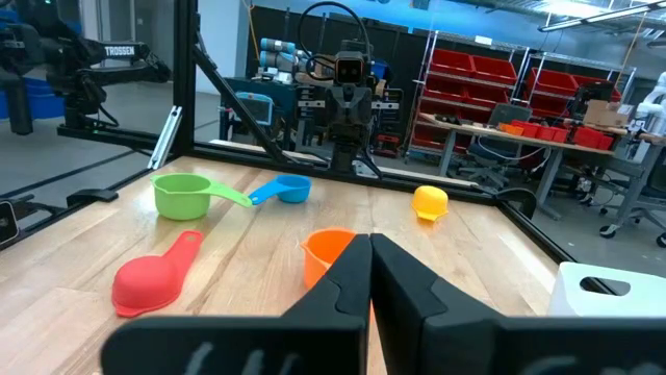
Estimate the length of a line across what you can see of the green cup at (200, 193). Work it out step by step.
Real size ≈ 10.3 cm
Edges: (155, 200), (232, 189)
Apparent size = sqrt((232 - 155)^2 + (200 - 189)^2) = 78 px
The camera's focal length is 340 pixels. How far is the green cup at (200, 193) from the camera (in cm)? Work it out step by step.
Distance = focal length * real size / apparent size = 340 * 10.3 / 78 = 44.9 cm
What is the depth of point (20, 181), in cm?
230.2
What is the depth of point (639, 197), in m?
3.029
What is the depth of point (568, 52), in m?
4.347
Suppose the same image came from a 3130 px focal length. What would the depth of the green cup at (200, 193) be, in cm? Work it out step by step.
Distance = focal length * real size / apparent size = 3130 * 10.3 / 78 = 413.3 cm
